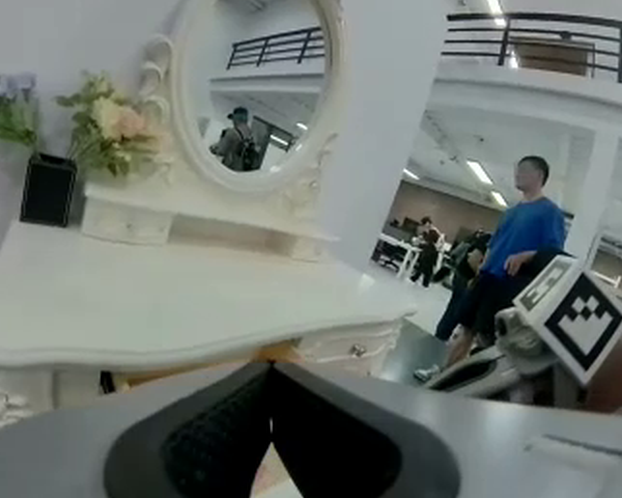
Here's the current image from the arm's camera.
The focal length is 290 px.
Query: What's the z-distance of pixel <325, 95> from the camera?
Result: 863 millimetres
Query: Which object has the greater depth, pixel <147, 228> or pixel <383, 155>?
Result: Pixel <383, 155>
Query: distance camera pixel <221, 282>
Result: 542 millimetres
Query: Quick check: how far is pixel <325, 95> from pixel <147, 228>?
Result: 684 millimetres
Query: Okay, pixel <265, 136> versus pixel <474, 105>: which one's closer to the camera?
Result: Pixel <265, 136>
